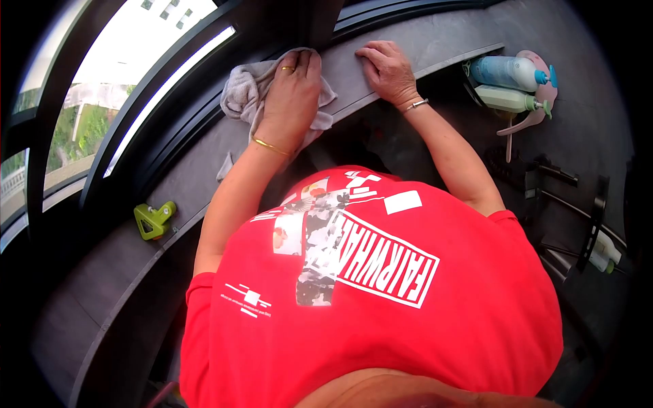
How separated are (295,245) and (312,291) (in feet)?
0.180

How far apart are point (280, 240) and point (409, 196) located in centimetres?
13.3

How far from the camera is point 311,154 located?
122.4 cm

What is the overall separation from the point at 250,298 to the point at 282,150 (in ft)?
0.671

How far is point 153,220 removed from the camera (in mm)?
359

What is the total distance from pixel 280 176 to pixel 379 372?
1.268m

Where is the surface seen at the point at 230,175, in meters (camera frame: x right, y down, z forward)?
(-0.130, -0.050, 0.287)

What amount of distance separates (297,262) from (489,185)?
0.985ft

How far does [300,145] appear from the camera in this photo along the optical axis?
35.7cm

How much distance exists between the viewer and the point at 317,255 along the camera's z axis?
0.632 ft

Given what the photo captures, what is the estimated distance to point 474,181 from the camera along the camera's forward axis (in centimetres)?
25.3

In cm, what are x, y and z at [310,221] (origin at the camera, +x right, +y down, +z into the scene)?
(-0.8, 1.1, 20.2)

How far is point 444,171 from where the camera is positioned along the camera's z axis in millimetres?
300

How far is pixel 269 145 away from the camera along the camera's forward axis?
280 millimetres

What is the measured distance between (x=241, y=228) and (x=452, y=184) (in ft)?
1.051

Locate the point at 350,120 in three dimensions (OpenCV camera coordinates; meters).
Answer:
(0.181, -0.504, 1.109)

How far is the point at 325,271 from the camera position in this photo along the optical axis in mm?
182

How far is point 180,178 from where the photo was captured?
361 millimetres
